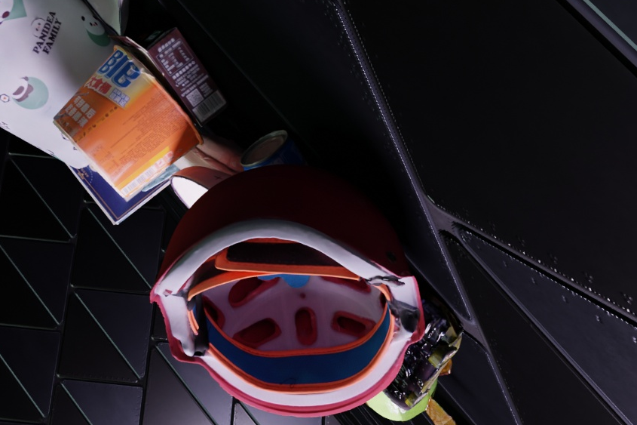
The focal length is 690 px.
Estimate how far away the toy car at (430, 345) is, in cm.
64.9
